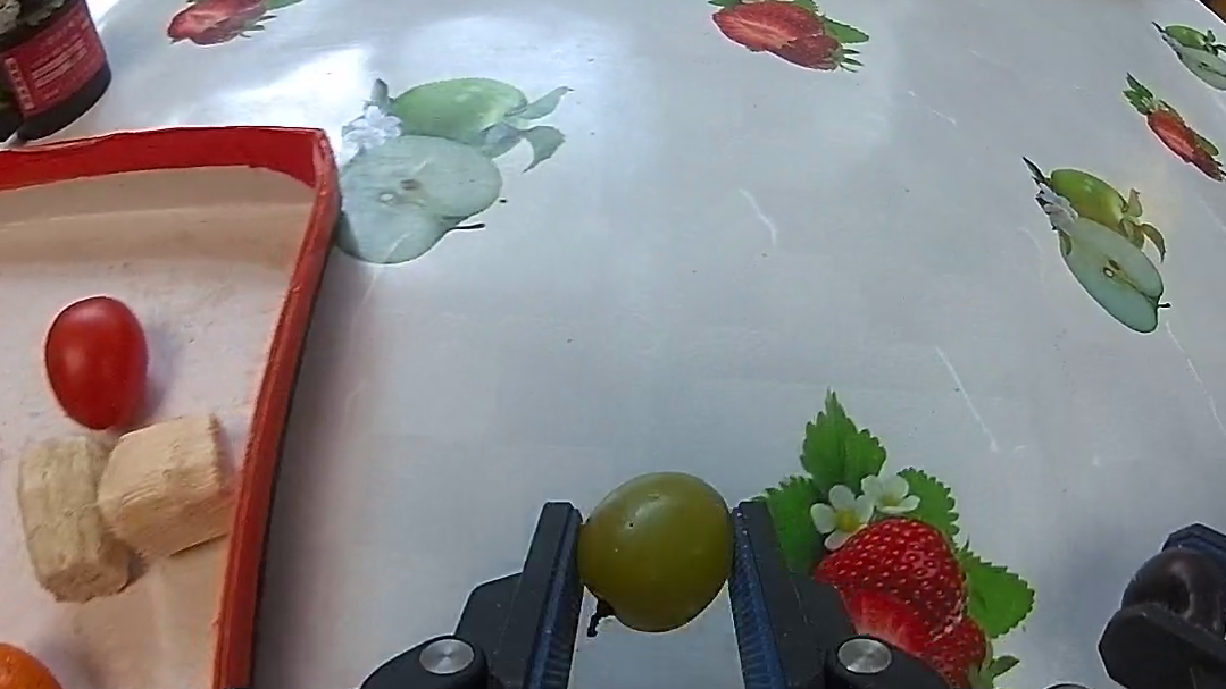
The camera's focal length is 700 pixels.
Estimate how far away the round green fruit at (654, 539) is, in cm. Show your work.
Real size ≈ 2.7 cm
Edge pixels: (654, 472), (656, 632)
Size in the image = √((656 - 654)² + (632 - 472)²) = 160 px
Depth = focal length × real size / size in the image = 700 × 2.7 / 160 = 11.8 cm
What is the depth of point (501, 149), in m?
0.224
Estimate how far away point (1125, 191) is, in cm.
27.3
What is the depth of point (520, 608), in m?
0.089
